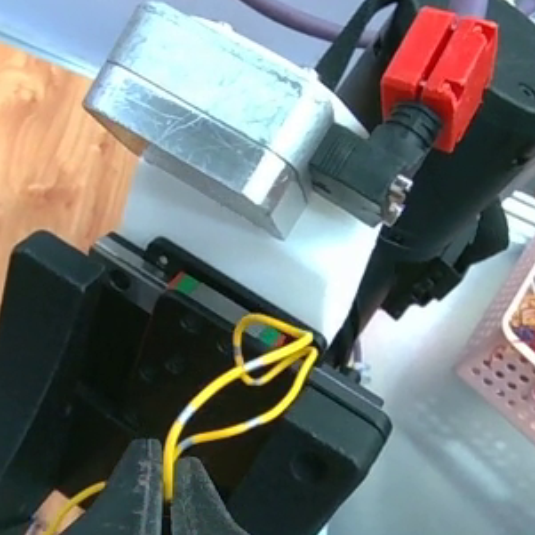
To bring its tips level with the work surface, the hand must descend 0.373 metres.
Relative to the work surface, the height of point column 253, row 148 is 0.411 metres.
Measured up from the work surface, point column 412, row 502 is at 0.000 metres.
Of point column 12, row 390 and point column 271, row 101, point column 271, row 101 is higher.
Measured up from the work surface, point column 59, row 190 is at 0.000 metres.
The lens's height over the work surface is 0.504 metres.
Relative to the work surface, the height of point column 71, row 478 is 0.285 metres.
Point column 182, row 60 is 0.413 metres above the work surface.
